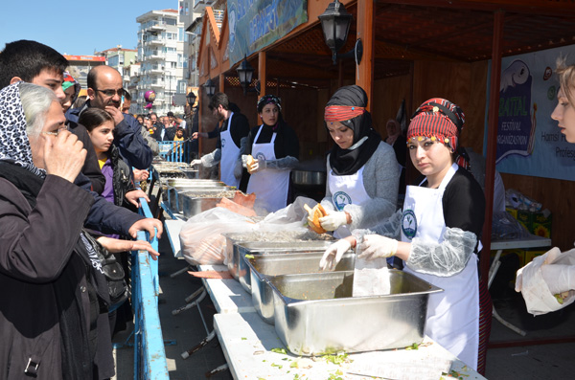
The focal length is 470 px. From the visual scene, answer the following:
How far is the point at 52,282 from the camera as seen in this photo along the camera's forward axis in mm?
1521

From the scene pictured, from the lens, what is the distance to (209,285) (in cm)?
238

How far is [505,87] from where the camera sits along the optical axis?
241 inches

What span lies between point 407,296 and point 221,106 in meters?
5.51

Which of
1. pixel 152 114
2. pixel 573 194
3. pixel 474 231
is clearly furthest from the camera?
pixel 152 114

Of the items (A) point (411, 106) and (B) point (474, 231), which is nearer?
(B) point (474, 231)

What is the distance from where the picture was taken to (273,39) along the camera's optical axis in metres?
6.16

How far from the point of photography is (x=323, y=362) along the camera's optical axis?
1534 millimetres

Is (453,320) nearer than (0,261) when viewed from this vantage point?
No

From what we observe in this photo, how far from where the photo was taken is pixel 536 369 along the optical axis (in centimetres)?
358

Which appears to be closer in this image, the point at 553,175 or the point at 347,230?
the point at 347,230

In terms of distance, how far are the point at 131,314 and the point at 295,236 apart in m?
2.14

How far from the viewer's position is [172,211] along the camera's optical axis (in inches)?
191

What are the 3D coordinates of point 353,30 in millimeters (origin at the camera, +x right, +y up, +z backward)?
(810, 1976, -5773)

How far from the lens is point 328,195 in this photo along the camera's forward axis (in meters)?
3.08

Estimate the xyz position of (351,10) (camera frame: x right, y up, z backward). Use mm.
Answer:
(614, 1735, -4504)

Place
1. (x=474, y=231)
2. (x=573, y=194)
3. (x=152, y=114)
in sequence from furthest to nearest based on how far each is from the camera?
1. (x=152, y=114)
2. (x=573, y=194)
3. (x=474, y=231)

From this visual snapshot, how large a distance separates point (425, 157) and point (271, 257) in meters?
0.84

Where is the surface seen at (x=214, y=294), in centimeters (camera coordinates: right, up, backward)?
(-35, -49, -221)

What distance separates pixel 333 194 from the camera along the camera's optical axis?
293 centimetres

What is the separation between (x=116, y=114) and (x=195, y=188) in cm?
138

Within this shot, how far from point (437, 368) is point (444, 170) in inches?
36.3

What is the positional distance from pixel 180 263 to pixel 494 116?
4570 millimetres
